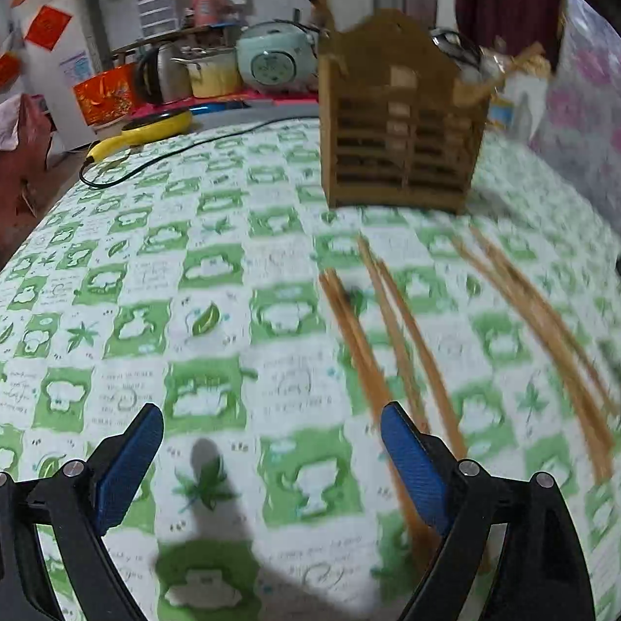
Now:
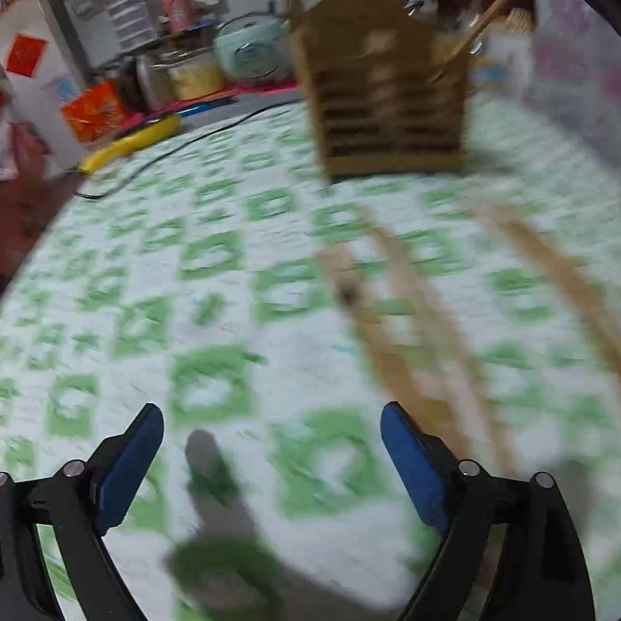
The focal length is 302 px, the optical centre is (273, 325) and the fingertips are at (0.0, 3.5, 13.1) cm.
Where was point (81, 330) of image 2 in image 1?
[76, 323]
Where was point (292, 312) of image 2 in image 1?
[287, 333]
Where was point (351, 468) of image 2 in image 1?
[333, 486]
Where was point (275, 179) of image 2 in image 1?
[279, 196]
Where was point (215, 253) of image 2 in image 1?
[216, 263]
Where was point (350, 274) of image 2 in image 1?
[345, 302]
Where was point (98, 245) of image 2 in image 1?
[98, 238]
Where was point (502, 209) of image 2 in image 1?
[494, 253]
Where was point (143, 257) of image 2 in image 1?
[144, 257]
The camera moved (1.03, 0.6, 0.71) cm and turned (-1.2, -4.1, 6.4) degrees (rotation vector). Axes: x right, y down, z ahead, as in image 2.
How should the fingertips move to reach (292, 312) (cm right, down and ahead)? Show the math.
Same point in image 1: (287, 333)
Lens distortion: small
Corrected for the turn = (287, 333) rotated by (1.2, 4.1, -6.4) degrees = (309, 324)
Disparity in x = 309 - 292 = 17 px
Pixels from centre = 309 - 273 = 36 px
Depth = (focal length * move right - pixels from centre * move ahead) / disparity = (302 * 1.03 - 36 * 0.71) / 17 = (311.06 - 25.56) / 17 = 285.5 / 17 = 16.8 cm
Right of the camera = (x - centre x) * depth / focal length = (292 - 273) * 16.8 / 302 = 1.1 cm
Down from the camera = (y - centre y) * depth / focal length = (312 - 325) * 16.8 / 302 = -0.7 cm
Offset = (right, down, depth) - fingertips = (1.1, -0.7, 16.8) - (0.0, 3.5, 13.1) = (1.1, -4.2, 3.7) cm
Between the fingers? no
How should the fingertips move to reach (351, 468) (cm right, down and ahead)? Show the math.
Same point in image 1: (333, 486)
Lens distortion: too large to triangulate
Depth by eye: about 10.7 cm
Right of the camera: about 3.1 cm
Down from the camera: about 5.7 cm
Offset = (right, down, depth) - fingertips = (3.1, 5.7, 10.7) - (0.0, 3.5, 13.1) = (3.1, 2.2, -2.4) cm
Between the fingers? maybe
